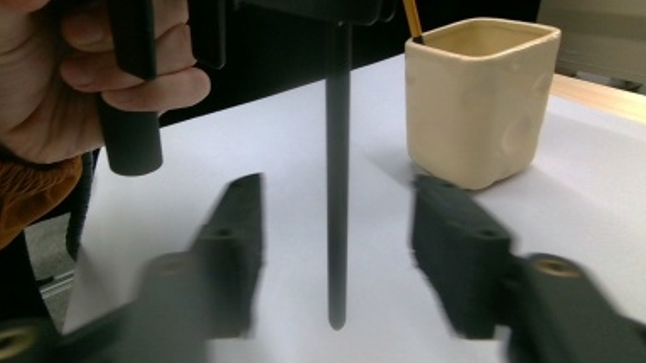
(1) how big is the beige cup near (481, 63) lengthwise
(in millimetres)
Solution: 135 mm
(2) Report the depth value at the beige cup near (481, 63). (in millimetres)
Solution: 226 mm
